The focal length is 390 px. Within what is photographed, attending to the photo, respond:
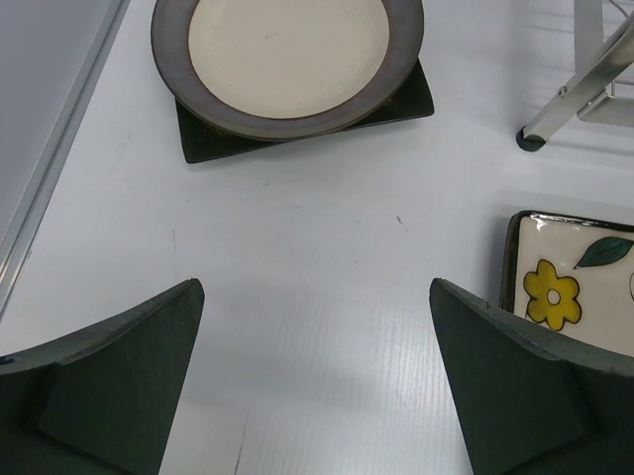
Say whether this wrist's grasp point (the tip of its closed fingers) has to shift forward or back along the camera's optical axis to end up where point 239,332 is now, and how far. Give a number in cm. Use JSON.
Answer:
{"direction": "forward", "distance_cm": 14.8}

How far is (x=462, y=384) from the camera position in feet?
0.39

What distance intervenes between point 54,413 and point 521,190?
0.34 metres

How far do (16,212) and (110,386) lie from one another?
0.34 m

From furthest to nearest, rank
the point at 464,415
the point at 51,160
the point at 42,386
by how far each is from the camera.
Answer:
the point at 51,160 → the point at 464,415 → the point at 42,386

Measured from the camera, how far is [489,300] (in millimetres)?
299

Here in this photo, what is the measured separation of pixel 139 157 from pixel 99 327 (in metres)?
0.28

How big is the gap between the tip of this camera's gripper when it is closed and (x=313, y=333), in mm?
155

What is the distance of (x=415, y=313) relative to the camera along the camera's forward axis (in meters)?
0.30

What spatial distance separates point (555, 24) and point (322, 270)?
320 millimetres

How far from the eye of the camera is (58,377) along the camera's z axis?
6.8cm

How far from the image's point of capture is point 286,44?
0.33m

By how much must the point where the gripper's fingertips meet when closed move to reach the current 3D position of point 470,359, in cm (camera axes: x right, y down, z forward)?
(4.5, 1.6, -3.9)

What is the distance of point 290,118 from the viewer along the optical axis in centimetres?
30.0

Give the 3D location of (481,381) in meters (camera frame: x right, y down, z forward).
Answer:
(0.043, 0.037, 0.103)

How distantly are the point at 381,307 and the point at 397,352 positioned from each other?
36mm

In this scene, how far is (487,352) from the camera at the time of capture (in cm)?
9.9

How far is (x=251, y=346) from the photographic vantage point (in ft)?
0.97

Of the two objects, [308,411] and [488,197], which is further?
[488,197]

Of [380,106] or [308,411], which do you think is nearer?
[308,411]

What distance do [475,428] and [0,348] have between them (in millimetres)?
347

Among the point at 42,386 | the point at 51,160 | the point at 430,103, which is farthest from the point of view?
the point at 51,160

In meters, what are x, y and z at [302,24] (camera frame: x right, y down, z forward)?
(-0.014, -0.190, 0.333)

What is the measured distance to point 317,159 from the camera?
0.33 m

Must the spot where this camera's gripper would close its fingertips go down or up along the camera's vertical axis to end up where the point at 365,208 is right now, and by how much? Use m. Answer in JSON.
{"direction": "up", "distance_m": 0.046}

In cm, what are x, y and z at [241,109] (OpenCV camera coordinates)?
(-6.3, -10.8, 31.0)

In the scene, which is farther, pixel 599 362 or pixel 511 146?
pixel 511 146
